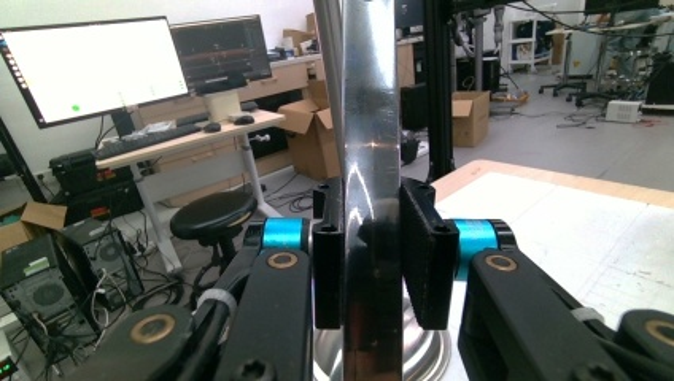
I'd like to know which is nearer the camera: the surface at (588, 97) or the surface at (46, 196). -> the surface at (46, 196)
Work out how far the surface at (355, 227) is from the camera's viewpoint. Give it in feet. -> 0.3 feet
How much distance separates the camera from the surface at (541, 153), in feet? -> 8.0 feet
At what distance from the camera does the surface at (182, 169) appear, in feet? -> 6.1 feet
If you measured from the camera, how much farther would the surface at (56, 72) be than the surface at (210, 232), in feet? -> 0.7 feet
